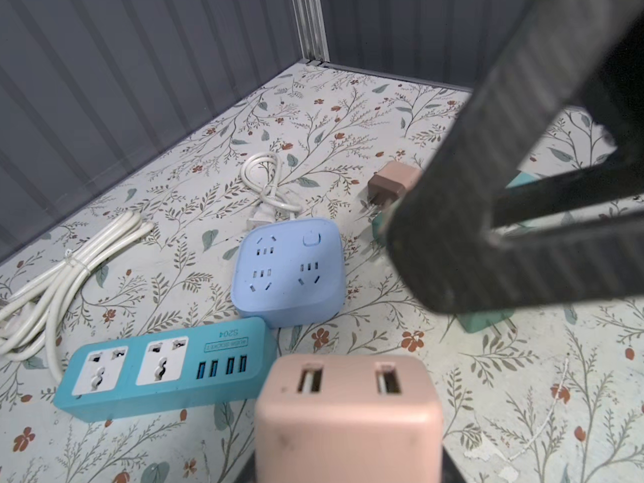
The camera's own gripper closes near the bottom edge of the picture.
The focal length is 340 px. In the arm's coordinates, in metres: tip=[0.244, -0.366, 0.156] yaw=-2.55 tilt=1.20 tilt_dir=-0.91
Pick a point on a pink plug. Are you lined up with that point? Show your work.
Pink plug: at (349, 437)
Where the gripper would land if lowered vertically: (343, 464)
Gap right in the picture ≈ 0.006 m
Gap up in the picture ≈ -0.003 m
Picture right, in the arm's axes = (cos(yaw), sin(yaw)) = (cos(-2.55), sin(-2.55)) = (-0.830, -0.558)
Picture up, in the arm's axes = (-sin(yaw), cos(yaw)) = (0.558, -0.830)
Move = gap right × picture right + gap up × picture up = 0.006 × (-0.830, -0.558) + (-0.003) × (0.558, -0.830) = (-0.007, -0.001) m
Target = tip + move = (0.244, -0.366) + (-0.007, -0.001) = (0.237, -0.367) m
Distance to move = √((-0.007)² + (-0.001)²) = 0.007 m
Lined up (within 0.02 m)? 0.007 < 0.02, so yes
